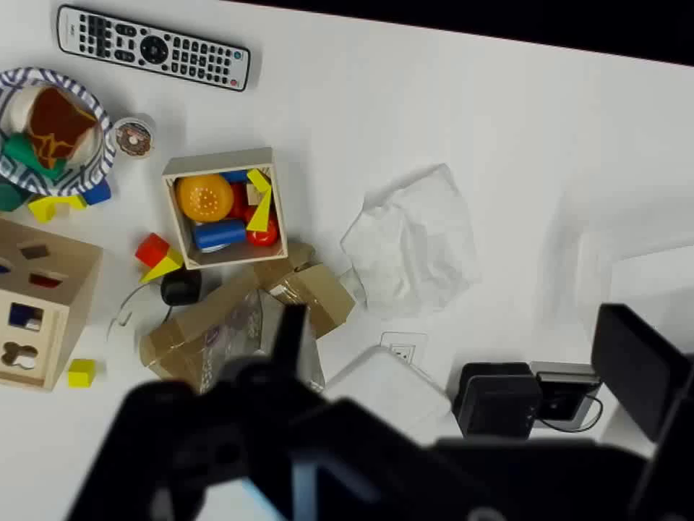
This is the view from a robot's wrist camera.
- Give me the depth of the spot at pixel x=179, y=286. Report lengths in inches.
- It's roughly 29.0in from the lens.
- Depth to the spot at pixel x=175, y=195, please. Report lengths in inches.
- The depth is 26.1in.
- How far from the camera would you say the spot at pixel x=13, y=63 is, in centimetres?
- Depth: 61.1cm.
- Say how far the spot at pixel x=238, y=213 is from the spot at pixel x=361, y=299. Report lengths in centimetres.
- It comes to 24.8cm.
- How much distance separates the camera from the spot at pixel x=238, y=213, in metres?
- Close to 0.694m.
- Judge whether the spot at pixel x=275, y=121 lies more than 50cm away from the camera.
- Yes
